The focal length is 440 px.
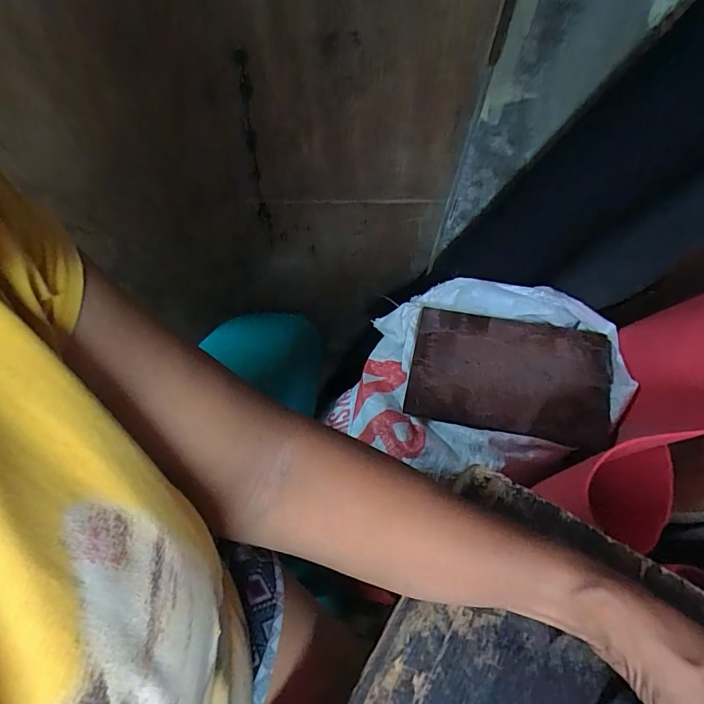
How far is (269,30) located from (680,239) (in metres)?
0.647

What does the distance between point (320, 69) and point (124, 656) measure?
2.504ft

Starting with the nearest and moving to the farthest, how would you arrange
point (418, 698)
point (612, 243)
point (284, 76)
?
1. point (418, 698)
2. point (612, 243)
3. point (284, 76)

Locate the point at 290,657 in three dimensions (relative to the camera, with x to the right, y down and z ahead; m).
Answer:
(-0.046, 0.232, 0.334)

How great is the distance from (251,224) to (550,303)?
0.569 metres

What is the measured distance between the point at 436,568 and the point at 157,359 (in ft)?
0.640

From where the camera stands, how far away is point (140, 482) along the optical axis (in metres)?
0.173

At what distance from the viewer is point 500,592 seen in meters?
0.256

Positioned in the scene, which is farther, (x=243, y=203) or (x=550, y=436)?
(x=243, y=203)

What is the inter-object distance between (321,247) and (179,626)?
81.8 cm

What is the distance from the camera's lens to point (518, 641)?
0.904ft

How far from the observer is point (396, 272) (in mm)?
993

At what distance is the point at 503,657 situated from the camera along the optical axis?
0.272 metres

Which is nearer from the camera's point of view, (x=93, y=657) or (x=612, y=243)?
(x=93, y=657)

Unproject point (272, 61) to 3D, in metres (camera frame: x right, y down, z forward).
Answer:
(-0.129, -0.472, 0.715)

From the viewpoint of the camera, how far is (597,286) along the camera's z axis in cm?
66.9

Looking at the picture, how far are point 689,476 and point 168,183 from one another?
2.922 feet

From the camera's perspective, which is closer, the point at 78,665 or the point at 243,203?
the point at 78,665

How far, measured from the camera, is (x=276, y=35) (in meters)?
0.670

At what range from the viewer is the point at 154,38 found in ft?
1.862

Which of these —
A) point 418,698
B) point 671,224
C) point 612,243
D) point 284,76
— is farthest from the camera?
point 284,76

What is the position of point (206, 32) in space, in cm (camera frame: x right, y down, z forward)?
(-18.0, -39.5, 54.6)

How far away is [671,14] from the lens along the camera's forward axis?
1.608 ft
